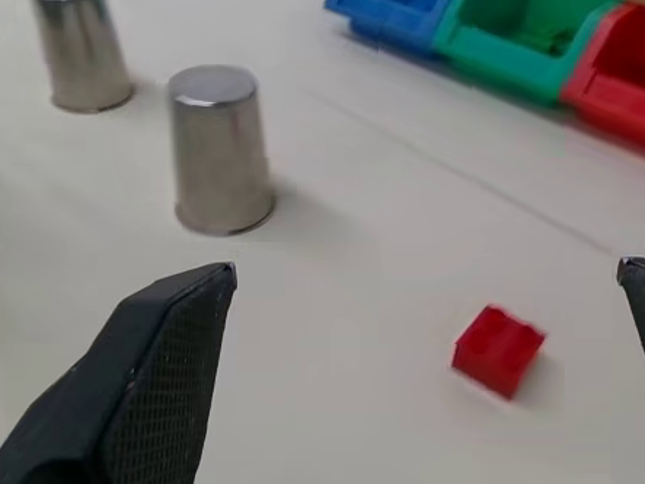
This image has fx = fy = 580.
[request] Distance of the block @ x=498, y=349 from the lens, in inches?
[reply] Close to 9.9 inches.
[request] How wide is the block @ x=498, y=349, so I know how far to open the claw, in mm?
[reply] It's about 31 millimeters across.
